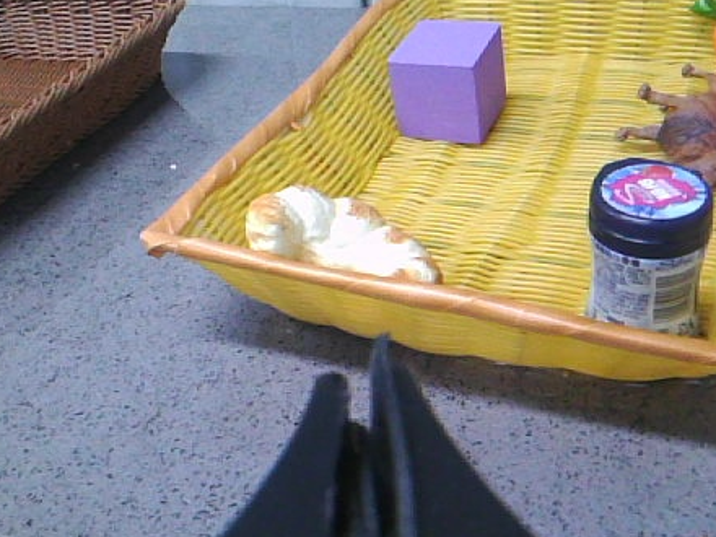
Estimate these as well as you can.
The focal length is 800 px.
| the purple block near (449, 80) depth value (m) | 0.502 |
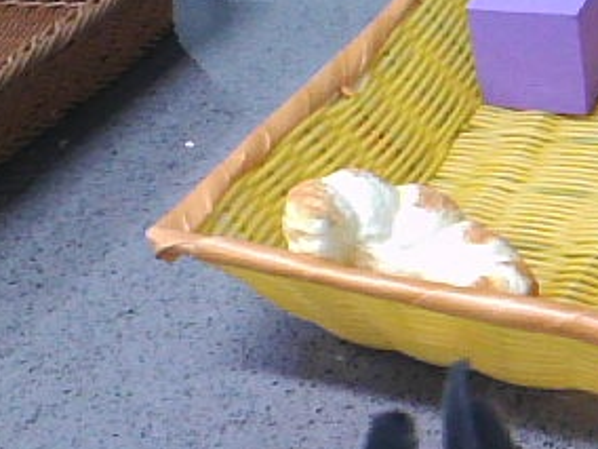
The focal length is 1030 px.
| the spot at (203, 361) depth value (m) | 0.426 |
